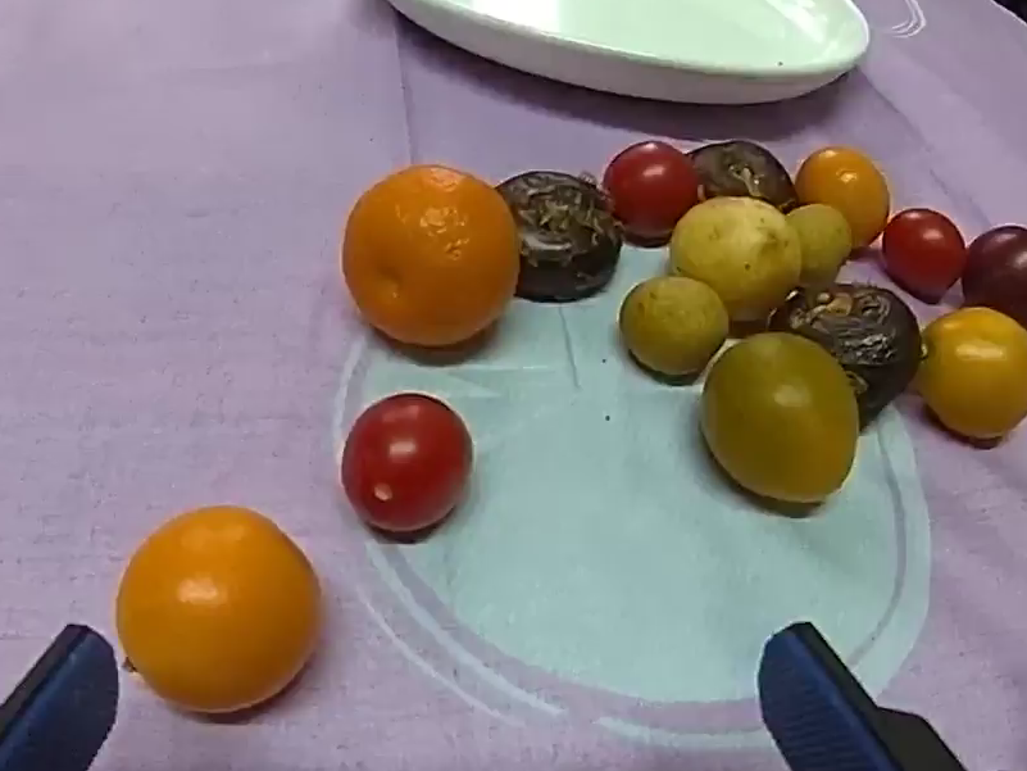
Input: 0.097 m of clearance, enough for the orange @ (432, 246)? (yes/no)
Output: yes
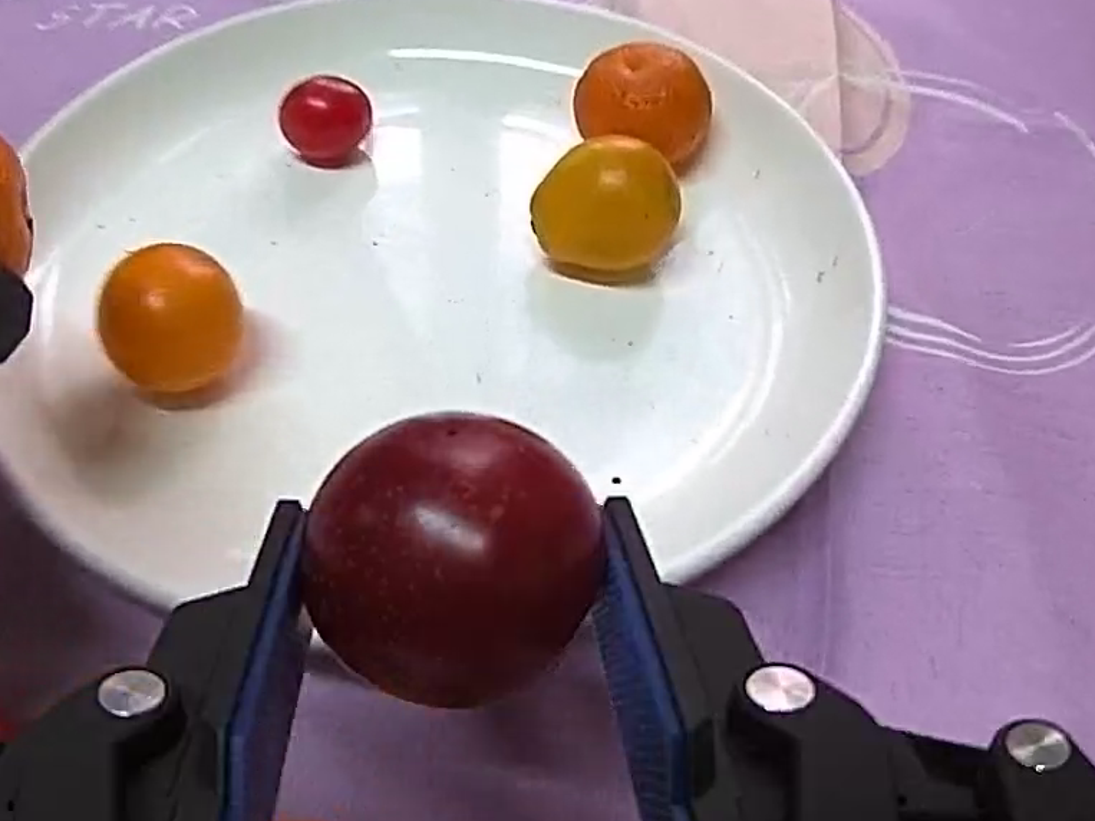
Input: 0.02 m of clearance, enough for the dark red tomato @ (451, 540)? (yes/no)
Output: no
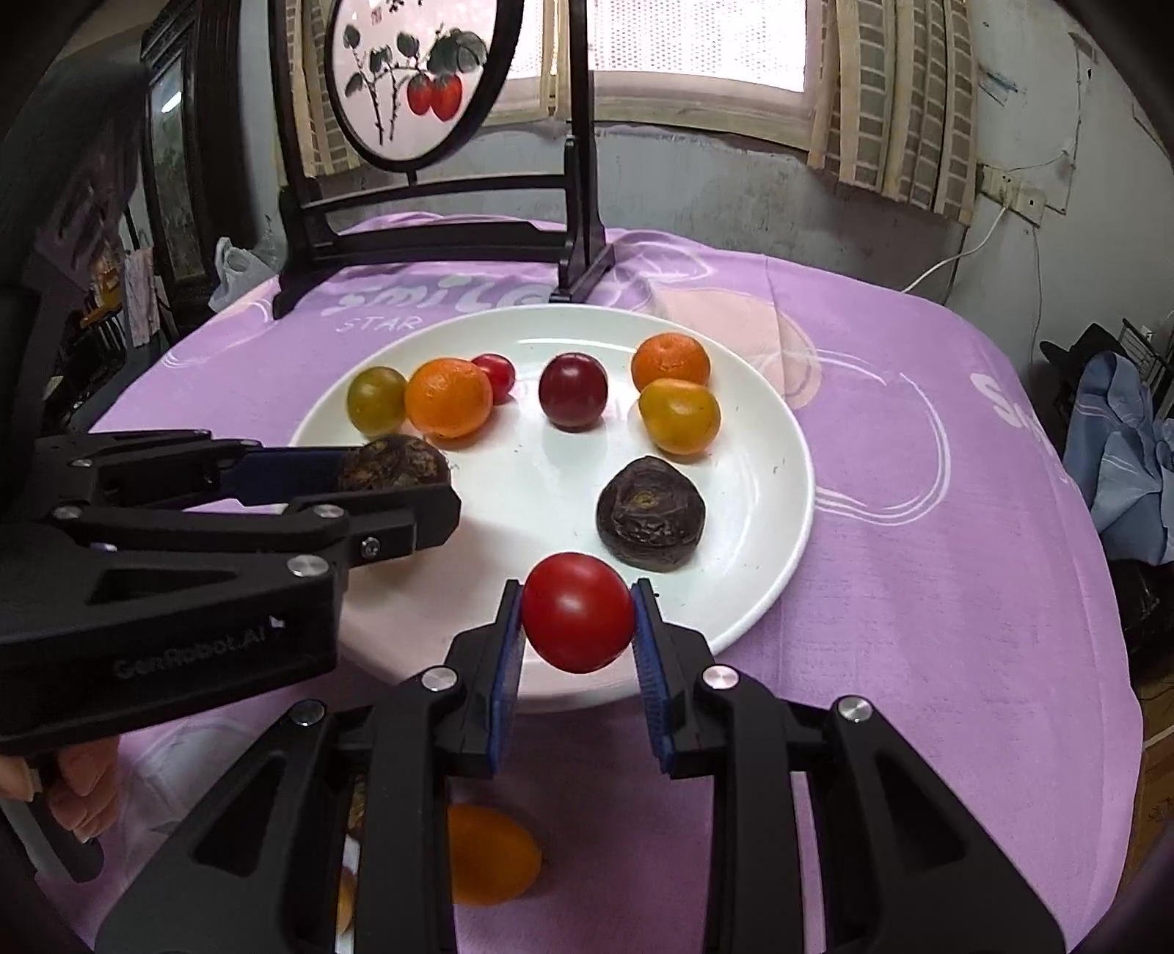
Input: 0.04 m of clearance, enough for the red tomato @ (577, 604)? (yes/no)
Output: yes
